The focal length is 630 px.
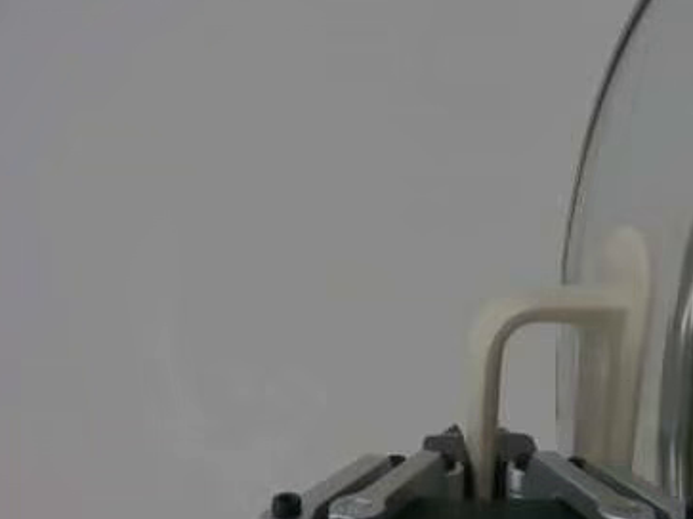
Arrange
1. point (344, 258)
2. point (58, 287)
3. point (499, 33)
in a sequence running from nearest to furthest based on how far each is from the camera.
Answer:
point (499, 33)
point (344, 258)
point (58, 287)

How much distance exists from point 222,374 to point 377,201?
0.19 metres

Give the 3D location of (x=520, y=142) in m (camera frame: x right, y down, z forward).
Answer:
(0.132, -0.089, 0.465)

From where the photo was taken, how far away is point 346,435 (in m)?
0.52

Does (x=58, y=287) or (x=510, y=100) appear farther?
(x=58, y=287)

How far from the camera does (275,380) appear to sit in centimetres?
52.2

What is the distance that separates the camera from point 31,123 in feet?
1.70

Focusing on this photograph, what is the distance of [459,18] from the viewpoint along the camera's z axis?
458mm

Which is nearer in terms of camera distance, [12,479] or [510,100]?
[510,100]

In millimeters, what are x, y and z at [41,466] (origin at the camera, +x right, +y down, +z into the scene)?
(-251, 173, 563)

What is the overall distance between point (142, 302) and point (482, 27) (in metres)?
0.34

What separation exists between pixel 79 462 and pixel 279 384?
183 millimetres

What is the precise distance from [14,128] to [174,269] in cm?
15.6

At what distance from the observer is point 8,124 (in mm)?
521

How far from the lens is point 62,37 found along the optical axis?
19.87 inches

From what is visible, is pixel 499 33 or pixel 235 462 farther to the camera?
pixel 235 462

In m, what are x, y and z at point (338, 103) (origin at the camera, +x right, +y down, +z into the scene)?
(-0.003, -0.115, 0.481)

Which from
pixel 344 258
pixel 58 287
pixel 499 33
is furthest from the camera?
pixel 58 287

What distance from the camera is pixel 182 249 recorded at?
0.52 metres

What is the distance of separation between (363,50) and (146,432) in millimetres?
352

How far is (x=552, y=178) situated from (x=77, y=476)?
1.512 feet

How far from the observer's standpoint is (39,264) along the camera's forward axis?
53.6 centimetres

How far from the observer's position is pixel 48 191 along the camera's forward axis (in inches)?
20.68
